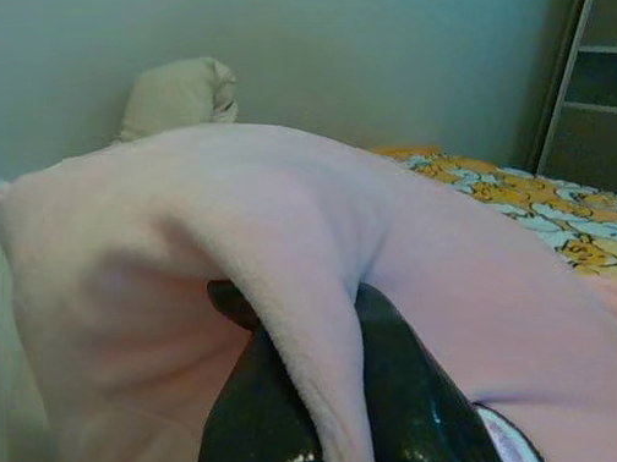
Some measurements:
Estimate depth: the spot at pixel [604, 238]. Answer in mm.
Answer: 1122 mm
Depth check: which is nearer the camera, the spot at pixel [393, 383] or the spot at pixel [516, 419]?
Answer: The spot at pixel [393, 383]
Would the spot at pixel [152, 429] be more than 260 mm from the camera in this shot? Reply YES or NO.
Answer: NO
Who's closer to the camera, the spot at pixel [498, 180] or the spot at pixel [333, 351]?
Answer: The spot at pixel [333, 351]
